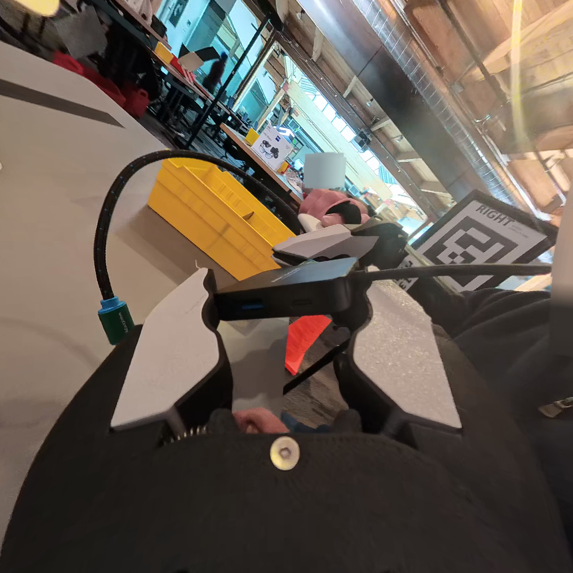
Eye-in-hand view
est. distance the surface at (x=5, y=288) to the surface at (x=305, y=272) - 24.8 cm
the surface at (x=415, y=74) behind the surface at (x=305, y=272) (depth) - 291.7 cm
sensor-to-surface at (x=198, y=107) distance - 388.5 cm
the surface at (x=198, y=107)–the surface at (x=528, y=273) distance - 499.7 cm
